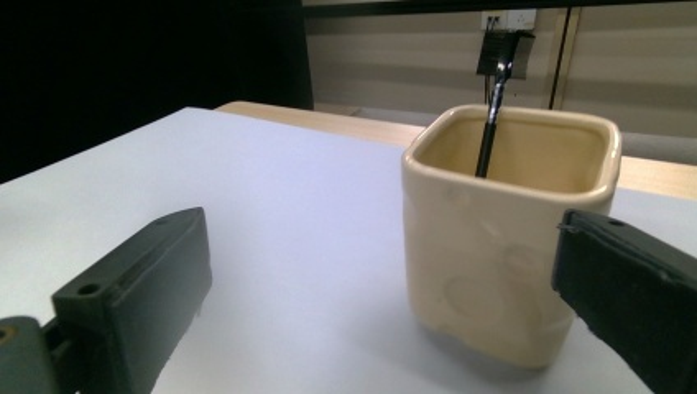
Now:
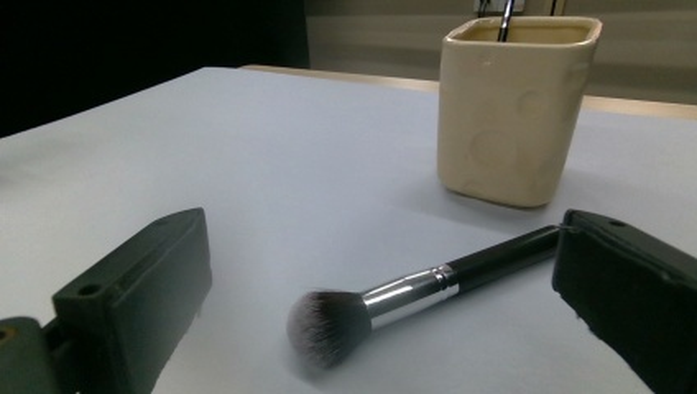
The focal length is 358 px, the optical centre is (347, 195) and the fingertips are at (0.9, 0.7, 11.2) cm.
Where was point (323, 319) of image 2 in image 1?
out of view
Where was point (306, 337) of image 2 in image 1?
out of view
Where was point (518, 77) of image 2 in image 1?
[501, 228]
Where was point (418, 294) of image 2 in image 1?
out of view
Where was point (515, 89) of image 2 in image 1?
[496, 238]
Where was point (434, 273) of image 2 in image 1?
out of view
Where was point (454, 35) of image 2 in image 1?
[419, 149]
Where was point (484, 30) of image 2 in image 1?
[466, 120]
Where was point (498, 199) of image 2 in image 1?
[484, 351]
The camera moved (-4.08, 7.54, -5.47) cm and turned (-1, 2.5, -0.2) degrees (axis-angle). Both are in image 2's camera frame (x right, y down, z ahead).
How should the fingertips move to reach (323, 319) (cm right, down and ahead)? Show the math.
Same point in image 1: out of view, so can't triangulate
Depth by eye: about 16.1 cm
Right of the camera = (x - centre x) * depth / focal length = (323 - 347) * 16.1 / 358 = -1.1 cm
Down from the camera = (y - centre y) * depth / focal length = (319 - 195) * 16.1 / 358 = 5.6 cm
From the fingertips = (right, down, depth) - fingertips = (-1.1, 5.6, 16.1) - (0.9, 0.7, 11.2) = (-2.0, 4.9, 4.9) cm
Would the fingertips close on that exact spot? no
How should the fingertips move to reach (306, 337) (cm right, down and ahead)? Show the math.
Same point in image 1: out of view, so can't triangulate
Depth by eye: about 16.1 cm
Right of the camera = (x - centre x) * depth / focal length = (306 - 347) * 16.1 / 358 = -1.8 cm
Down from the camera = (y - centre y) * depth / focal length = (337 - 195) * 16.1 / 358 = 6.4 cm
From the fingertips = (right, down, depth) - fingertips = (-1.8, 6.4, 16.1) - (0.9, 0.7, 11.2) = (-2.7, 5.7, 4.9) cm
Would the fingertips close on that exact spot? no
